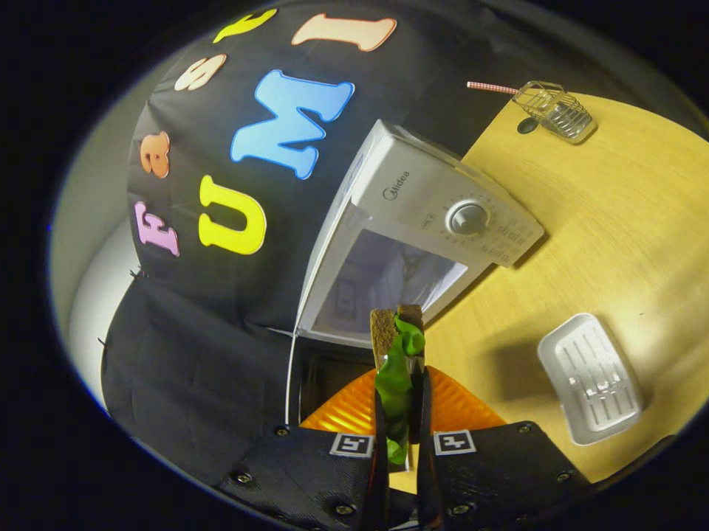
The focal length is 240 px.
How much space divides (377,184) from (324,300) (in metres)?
0.225

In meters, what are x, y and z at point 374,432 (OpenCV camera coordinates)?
(0.003, 0.068, 0.067)

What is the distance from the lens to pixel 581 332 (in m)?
0.166

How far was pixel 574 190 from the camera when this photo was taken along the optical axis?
0.222 meters

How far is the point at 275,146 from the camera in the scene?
59.1cm

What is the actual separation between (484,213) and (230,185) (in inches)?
29.85

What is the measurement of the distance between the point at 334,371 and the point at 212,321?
0.984m

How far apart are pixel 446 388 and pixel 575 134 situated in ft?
1.424

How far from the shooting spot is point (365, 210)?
0.235 metres

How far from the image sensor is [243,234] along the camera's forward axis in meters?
0.817

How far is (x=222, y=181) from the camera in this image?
0.672m

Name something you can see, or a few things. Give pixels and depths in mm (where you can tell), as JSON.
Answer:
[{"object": "wooden table", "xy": [626, 221]}, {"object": "sandwich", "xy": [397, 346]}, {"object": "microwave", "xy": [412, 228], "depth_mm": 247}, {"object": "white tray", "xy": [589, 379], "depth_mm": 129}, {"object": "small wire cart", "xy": [556, 109]}]

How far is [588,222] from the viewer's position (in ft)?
0.636

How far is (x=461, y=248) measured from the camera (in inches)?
10.33

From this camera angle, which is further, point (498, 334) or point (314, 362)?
point (314, 362)

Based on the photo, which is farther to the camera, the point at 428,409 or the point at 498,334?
the point at 498,334

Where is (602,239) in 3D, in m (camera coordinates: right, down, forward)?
(0.285, -0.042, 0.170)

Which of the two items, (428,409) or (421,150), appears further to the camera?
(421,150)
